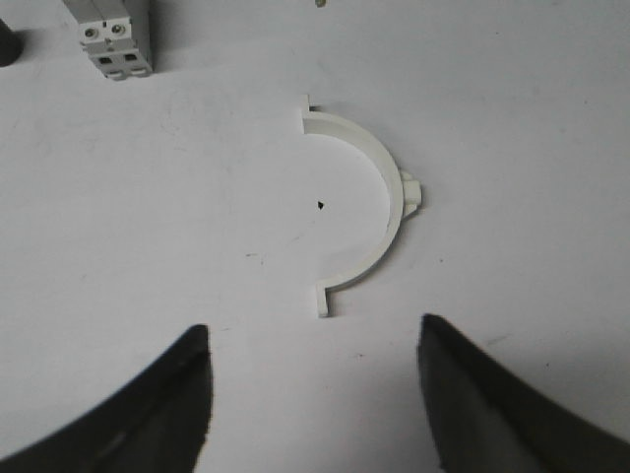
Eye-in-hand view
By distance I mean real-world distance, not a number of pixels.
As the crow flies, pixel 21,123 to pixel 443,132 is 30 centimetres.
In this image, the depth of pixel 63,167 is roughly 34 centimetres.
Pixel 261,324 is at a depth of 30 centimetres.
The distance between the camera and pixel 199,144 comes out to 34 centimetres.
